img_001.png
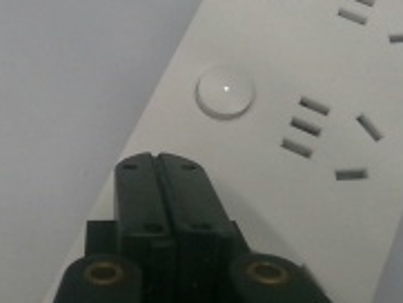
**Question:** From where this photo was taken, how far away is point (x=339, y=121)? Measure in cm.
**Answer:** ~12.9 centimeters

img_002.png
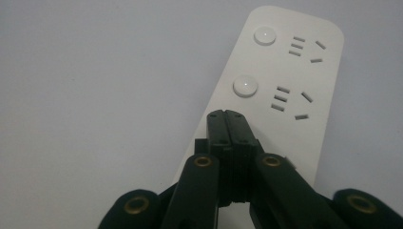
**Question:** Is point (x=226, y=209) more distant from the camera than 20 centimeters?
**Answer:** no

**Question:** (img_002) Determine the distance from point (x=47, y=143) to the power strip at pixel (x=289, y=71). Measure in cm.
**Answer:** ~17.3 centimeters

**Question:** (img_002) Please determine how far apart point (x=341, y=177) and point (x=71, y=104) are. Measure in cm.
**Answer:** ~19.9 centimeters

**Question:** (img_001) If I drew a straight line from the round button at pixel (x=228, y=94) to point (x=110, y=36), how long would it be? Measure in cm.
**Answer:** ~5.9 centimeters

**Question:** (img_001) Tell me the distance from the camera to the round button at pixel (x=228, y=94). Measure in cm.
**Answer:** ~12.6 centimeters

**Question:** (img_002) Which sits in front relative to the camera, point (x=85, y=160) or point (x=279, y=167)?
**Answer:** point (x=279, y=167)

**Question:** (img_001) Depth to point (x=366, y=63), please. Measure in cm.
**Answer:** ~13.5 centimeters

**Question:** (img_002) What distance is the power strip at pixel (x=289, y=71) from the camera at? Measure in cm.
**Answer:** ~12.8 centimeters

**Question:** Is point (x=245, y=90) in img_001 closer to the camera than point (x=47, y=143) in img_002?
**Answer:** yes

